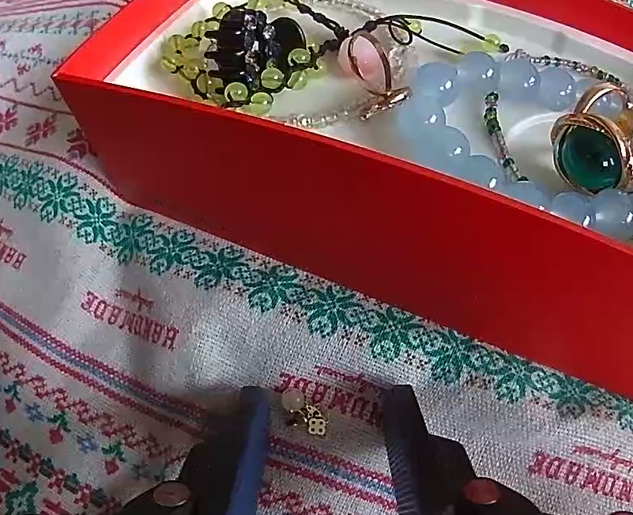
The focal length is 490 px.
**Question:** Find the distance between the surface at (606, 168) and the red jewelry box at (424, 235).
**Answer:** approximately 5 centimetres

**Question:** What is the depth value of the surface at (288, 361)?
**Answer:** approximately 12 centimetres

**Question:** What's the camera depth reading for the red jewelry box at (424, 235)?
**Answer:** approximately 10 centimetres

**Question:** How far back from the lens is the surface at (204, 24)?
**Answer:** approximately 14 centimetres

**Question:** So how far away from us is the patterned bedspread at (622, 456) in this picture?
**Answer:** approximately 10 centimetres

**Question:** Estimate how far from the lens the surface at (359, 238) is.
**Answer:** approximately 11 centimetres

